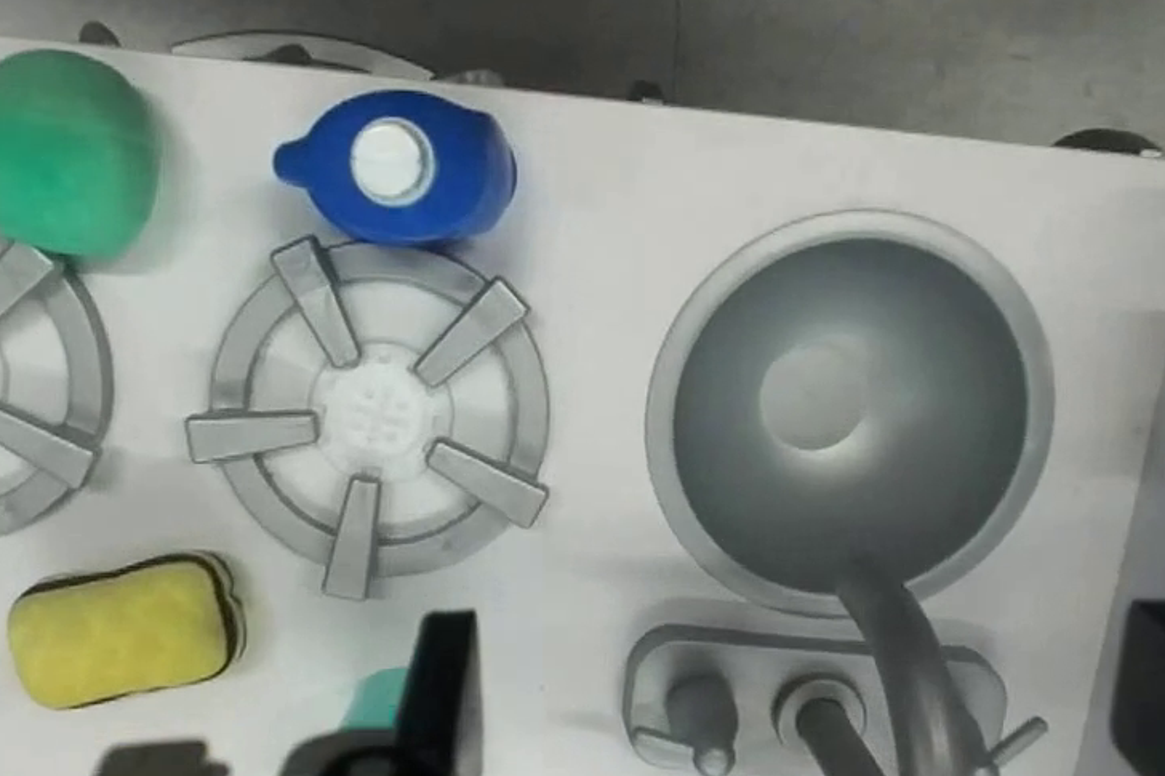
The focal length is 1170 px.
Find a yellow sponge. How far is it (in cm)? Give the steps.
Position in the image: (122, 632)
Edges: (12, 656), (239, 607)
Apparent span = sqrt((239 - 12)^2 + (656 - 607)^2) = 232 px
Physical span: about 8.8 cm
Distance from the camera = focal length * physical span / apparent span = 1170 * 8.8 / 232 = 44.4 cm
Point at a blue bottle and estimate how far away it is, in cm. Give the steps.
Position in the image: (466, 168)
Edges: (394, 90), (394, 245)
Apparent span = 245 - 90 = 155 px
Physical span: about 5.0 cm
Distance from the camera = focal length * physical span / apparent span = 1170 * 5.0 / 155 = 37.7 cm
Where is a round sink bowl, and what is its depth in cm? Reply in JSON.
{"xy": [946, 384], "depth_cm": 46.9}
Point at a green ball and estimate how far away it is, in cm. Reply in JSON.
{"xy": [56, 154], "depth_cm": 41.4}
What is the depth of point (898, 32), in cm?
94.4
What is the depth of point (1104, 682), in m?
0.49
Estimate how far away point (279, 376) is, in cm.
46.5
